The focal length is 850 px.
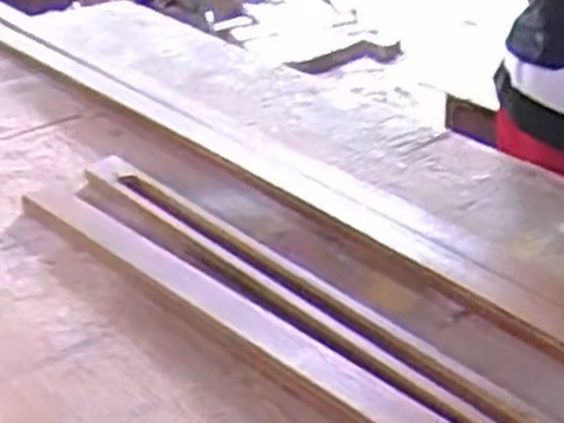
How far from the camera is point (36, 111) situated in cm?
160.2

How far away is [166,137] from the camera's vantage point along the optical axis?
1430mm

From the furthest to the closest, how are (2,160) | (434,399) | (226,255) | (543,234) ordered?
(2,160)
(543,234)
(226,255)
(434,399)

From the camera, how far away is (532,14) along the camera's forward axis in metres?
1.471

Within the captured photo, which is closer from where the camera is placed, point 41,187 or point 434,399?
point 434,399

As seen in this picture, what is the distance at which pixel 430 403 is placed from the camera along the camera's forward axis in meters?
0.908

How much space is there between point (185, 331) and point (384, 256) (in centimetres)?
29.7

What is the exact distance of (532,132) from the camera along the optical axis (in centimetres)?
154.8

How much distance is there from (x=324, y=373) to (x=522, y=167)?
62.6 centimetres

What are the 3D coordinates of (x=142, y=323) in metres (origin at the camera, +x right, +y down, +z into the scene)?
(-0.178, 0.143, 1.088)

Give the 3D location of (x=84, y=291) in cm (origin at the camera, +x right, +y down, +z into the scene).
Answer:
(-26.7, 10.9, 115.8)

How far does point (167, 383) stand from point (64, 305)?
213mm

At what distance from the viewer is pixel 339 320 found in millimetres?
1054

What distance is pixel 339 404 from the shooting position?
91.9 centimetres

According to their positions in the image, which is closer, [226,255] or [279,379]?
[279,379]

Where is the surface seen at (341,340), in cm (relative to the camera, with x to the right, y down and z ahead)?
(7.3, 15.9, 103.1)

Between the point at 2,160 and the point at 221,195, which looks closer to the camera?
the point at 221,195

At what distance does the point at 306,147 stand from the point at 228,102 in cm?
33.6

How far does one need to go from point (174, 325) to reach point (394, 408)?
319 mm

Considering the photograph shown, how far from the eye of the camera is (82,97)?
166.5 cm

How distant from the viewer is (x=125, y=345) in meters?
1.054

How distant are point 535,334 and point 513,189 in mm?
429

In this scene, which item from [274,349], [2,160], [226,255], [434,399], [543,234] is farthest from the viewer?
[2,160]
